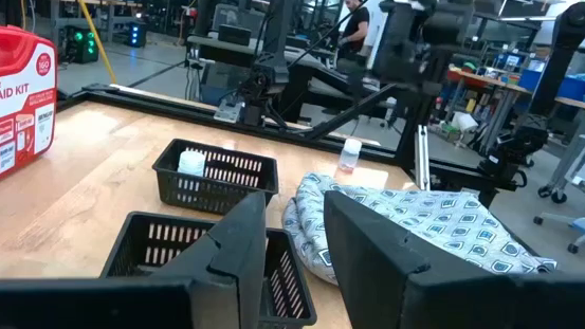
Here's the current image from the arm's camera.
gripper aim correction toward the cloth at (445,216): Right by 24.3cm / down by 20.5cm.
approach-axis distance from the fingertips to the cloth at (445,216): 31.7cm.
